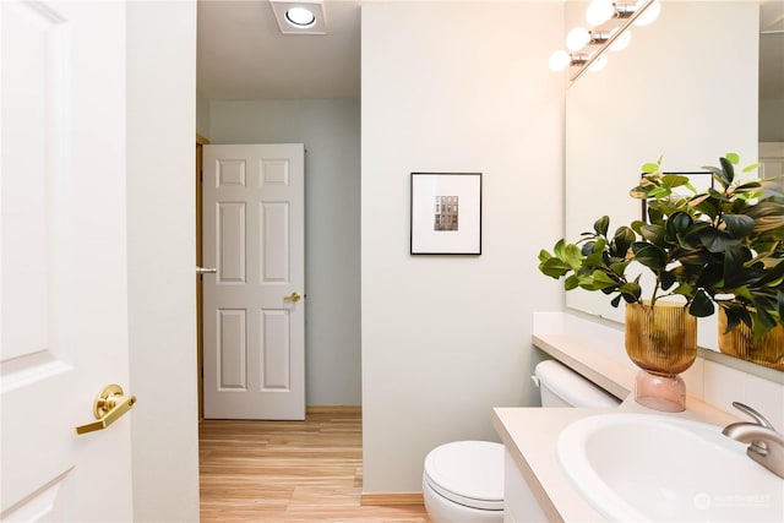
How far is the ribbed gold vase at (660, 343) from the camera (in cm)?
85.6
